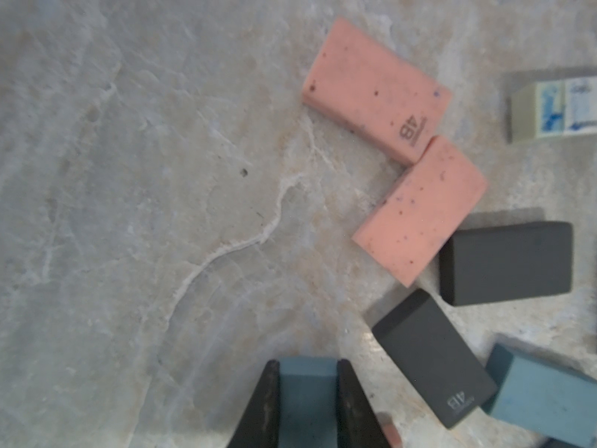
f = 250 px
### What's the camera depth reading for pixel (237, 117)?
0.088 metres

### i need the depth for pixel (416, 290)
0.093 metres

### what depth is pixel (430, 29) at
0.086 metres

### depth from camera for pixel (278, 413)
0.083 metres

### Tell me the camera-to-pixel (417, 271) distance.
0.084 metres

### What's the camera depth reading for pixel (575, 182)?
0.092 metres

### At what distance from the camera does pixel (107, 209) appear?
0.091 metres

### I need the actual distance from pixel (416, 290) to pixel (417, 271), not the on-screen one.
0.012 metres

